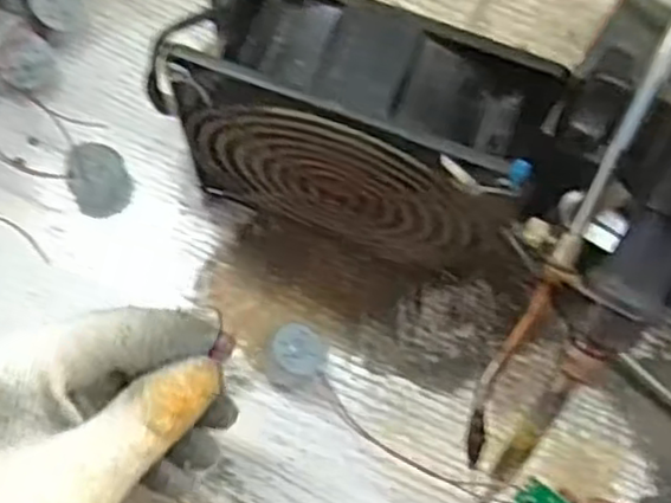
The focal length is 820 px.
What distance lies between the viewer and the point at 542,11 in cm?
40.0

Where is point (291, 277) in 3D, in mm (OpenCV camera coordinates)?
(-20, 12, 357)

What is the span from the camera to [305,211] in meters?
0.33

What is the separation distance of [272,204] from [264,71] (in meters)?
0.08

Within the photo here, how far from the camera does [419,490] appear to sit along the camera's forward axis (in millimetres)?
335

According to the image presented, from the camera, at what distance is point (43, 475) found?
23.2cm

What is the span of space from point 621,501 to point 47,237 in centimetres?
26.9

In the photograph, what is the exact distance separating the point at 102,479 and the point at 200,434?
4.6 cm

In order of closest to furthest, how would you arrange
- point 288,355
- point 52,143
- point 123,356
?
point 123,356
point 288,355
point 52,143

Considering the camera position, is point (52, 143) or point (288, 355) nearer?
point (288, 355)

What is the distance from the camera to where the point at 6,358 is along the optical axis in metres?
0.25

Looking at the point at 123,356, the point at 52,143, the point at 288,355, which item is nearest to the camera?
the point at 123,356

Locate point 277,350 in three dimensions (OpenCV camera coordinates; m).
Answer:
(-0.024, 0.041, 0.331)

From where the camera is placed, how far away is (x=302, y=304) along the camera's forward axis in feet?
1.16

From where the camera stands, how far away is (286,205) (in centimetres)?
33.2

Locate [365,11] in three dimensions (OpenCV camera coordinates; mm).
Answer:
(8, -73, 260)

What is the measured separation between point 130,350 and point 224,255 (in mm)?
104

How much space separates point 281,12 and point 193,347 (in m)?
0.11

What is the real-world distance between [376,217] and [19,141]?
0.556 feet

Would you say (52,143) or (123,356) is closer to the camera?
(123,356)

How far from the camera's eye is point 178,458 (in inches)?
10.75

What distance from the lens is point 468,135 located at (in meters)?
0.27
